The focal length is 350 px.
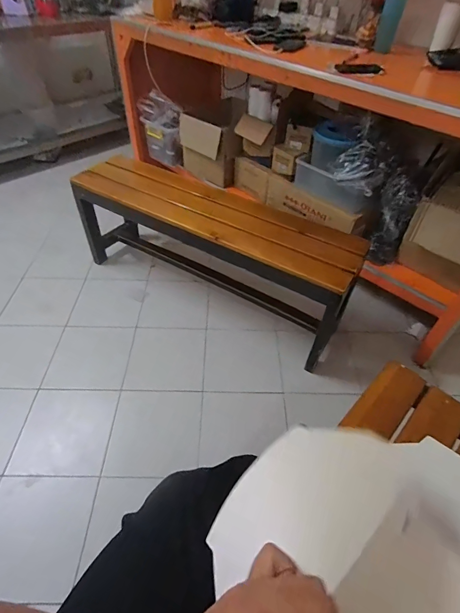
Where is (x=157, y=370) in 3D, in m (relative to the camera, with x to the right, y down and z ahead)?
(-0.275, 0.244, 1.313)

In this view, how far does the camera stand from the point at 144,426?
1185mm

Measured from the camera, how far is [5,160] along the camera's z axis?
227.4 cm

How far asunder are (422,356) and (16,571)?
56.35 inches

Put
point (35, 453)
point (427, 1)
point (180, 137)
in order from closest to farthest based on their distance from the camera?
point (35, 453)
point (427, 1)
point (180, 137)

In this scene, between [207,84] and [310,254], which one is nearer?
[310,254]

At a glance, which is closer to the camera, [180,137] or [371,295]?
[371,295]

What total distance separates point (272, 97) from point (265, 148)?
21.2cm

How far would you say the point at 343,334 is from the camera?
5.106 ft

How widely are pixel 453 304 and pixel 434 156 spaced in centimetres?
53.4

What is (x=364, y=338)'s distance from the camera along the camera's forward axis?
150.7cm

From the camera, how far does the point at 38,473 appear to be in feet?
3.539

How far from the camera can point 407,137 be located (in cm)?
126.7

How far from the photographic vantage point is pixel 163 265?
1714 millimetres

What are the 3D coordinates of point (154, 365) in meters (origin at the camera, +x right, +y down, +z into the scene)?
(-0.287, 0.226, 1.326)

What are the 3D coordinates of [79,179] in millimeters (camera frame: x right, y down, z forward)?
(-593, -497, 1363)

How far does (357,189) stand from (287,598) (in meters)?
1.380

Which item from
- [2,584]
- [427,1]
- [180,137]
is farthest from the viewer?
[180,137]

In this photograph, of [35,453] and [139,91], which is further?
[139,91]

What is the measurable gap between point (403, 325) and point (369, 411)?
2.797 ft

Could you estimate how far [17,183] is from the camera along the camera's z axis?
2.216 metres

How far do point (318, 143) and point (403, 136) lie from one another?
34.3cm

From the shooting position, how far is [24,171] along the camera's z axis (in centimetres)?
233.6
